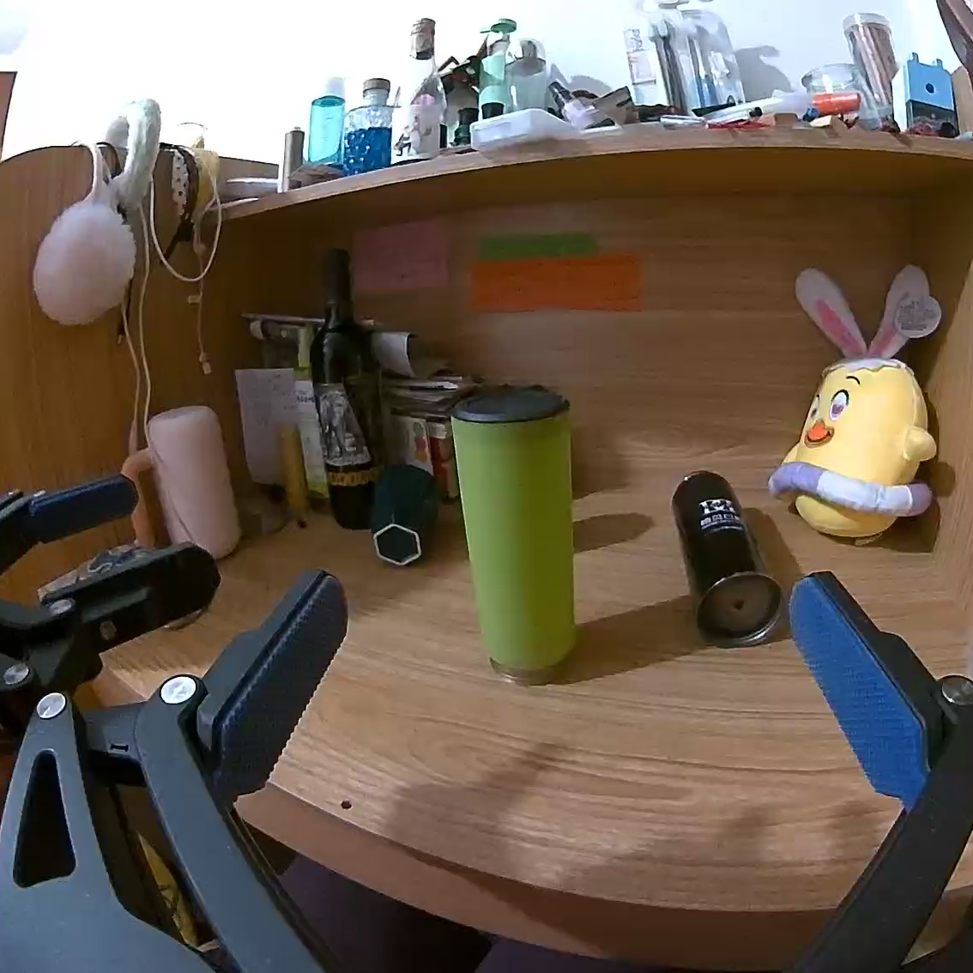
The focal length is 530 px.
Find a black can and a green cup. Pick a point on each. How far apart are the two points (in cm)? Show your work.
Black can: at (740, 608), depth ≈ 33.6 cm
Green cup: at (511, 434), depth ≈ 26.3 cm
Difference in the image plane ≈ 19.1 cm
Depth difference = 33.6 - 26.3 = 7.3 cm
Straight-line distance = √(difference in the image plane² + depth difference²) = √(19.1² + 7.3²) = 20.4 cm
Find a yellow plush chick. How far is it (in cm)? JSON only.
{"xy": [868, 414], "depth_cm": 41.6}
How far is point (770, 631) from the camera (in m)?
0.334
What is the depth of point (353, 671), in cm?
31.8
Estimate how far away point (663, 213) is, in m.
0.547
